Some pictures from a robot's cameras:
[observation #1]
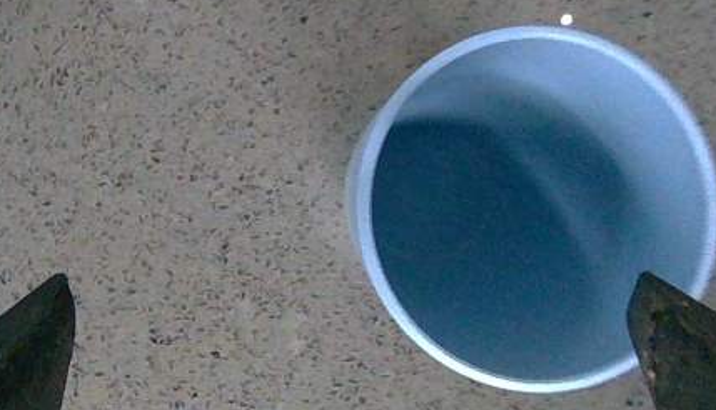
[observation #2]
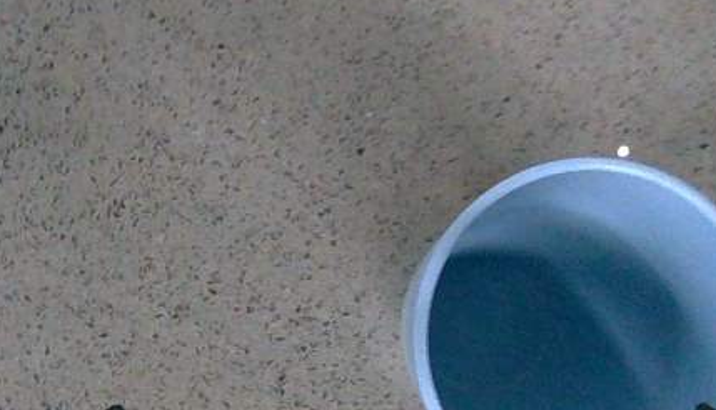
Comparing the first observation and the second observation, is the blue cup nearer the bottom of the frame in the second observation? yes
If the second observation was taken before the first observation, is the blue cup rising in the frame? yes
